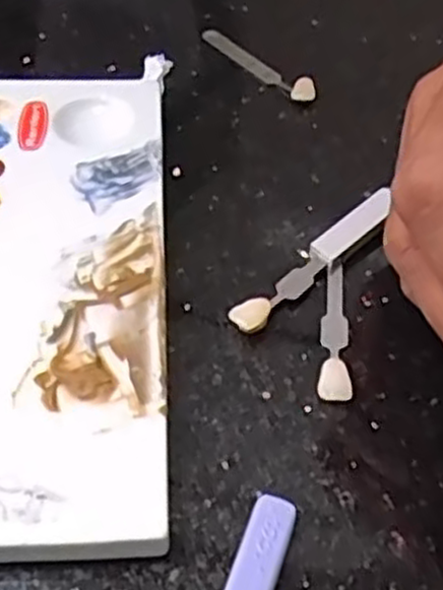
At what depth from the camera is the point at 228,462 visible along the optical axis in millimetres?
182

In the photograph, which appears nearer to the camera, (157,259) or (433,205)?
(433,205)

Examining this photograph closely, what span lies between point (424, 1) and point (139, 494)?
0.241m

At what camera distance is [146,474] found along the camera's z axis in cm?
16.7

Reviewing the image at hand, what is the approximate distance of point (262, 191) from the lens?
24.0 centimetres

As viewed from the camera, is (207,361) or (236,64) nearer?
(207,361)

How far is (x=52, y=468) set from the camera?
0.166m

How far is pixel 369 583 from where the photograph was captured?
16.6 centimetres

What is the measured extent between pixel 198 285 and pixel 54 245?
41 mm

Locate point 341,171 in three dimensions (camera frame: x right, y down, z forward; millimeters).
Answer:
(38, -40, 249)

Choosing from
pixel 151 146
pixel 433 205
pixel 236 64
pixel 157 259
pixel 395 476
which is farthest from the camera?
pixel 236 64

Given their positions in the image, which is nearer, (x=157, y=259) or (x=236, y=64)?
(x=157, y=259)

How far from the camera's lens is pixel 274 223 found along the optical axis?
0.231 meters

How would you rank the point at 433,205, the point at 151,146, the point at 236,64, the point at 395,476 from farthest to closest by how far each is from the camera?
1. the point at 236,64
2. the point at 151,146
3. the point at 395,476
4. the point at 433,205

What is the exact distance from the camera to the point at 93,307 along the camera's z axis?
0.195 metres

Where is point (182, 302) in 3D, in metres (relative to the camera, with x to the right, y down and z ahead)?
(-0.011, 0.002, 0.212)

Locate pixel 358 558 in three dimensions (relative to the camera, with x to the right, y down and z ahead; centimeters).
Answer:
(2.9, 5.7, 16.9)

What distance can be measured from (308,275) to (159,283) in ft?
0.142

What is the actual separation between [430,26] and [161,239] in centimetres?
16.0

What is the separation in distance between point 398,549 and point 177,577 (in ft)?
0.159

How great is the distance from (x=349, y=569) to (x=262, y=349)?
59 millimetres

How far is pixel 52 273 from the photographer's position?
0.659 ft

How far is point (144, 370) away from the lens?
0.602 ft
